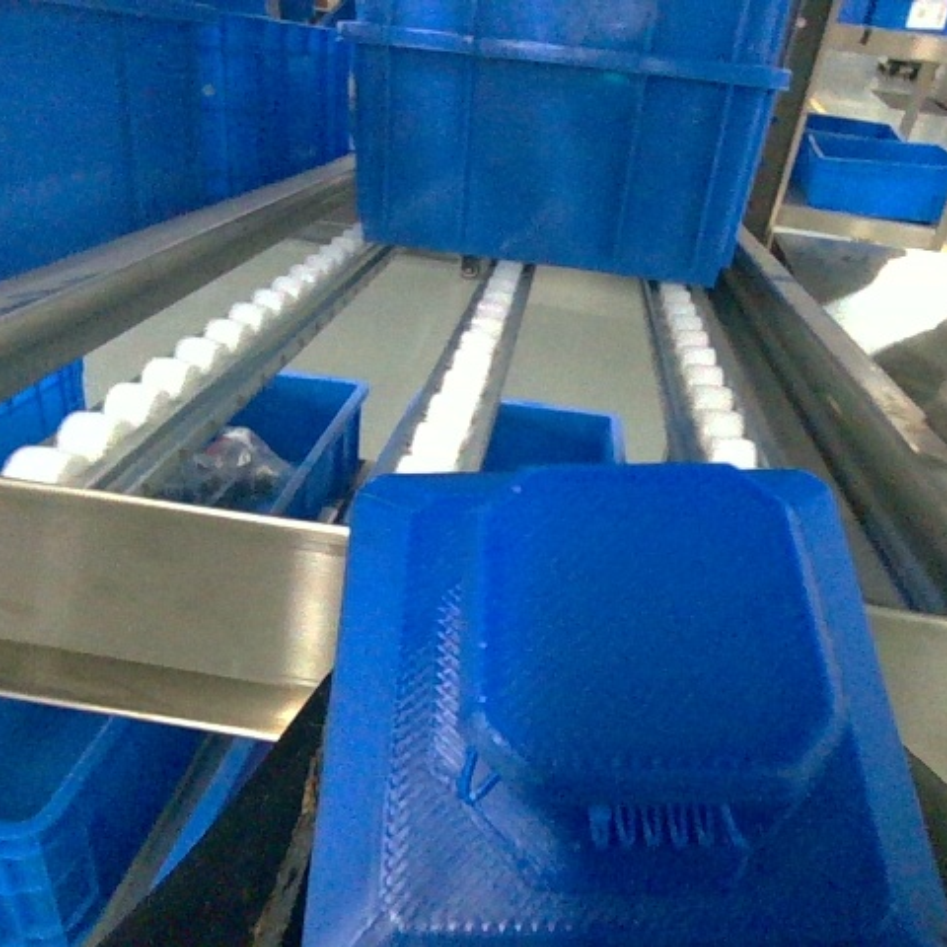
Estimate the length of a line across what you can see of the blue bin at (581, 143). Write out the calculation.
Physical size ≈ 32.1 cm
Opposite edges: (358, 143), (762, 143)
Size in the image = 762 − 358 = 404 px
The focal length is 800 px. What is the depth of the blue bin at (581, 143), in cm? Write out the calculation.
Distance from the camera = focal length × physical size / size in the image = 800 × 32.1 / 404 = 63.6 cm
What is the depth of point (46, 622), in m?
0.274
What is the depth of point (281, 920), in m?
0.059
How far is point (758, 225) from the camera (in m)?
0.933
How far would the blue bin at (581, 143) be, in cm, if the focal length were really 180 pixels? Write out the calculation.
Distance from the camera = focal length × physical size / size in the image = 180 × 32.1 / 404 = 14.3 cm
